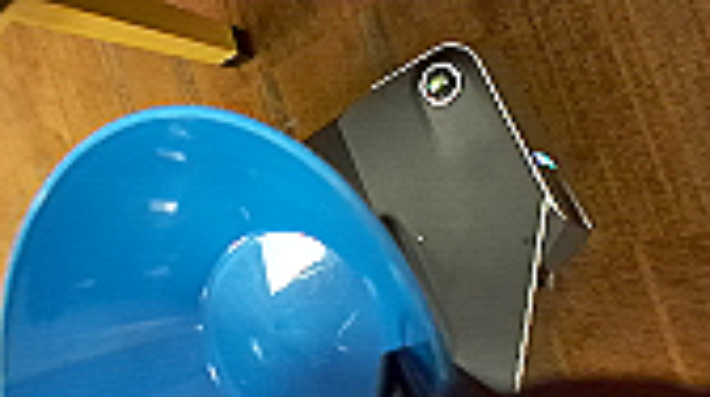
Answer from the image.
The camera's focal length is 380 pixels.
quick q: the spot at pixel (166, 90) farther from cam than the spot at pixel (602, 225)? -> Yes
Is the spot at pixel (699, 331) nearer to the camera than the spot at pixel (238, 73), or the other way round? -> spot at pixel (699, 331)
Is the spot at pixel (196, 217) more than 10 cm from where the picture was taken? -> Yes
